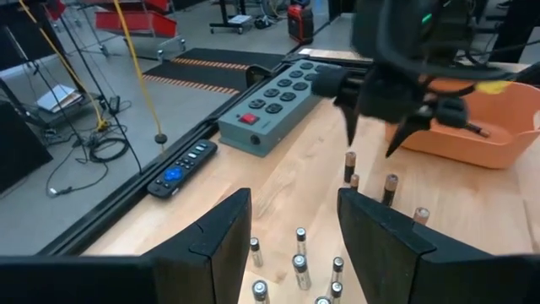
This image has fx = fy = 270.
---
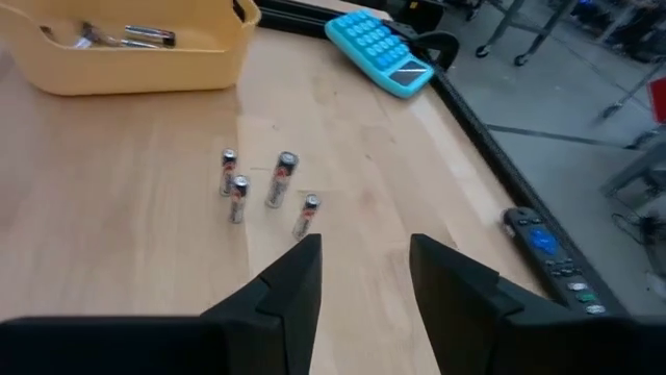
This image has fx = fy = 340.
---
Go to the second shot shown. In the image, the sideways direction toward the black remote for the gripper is right.
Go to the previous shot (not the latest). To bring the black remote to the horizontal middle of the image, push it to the right.
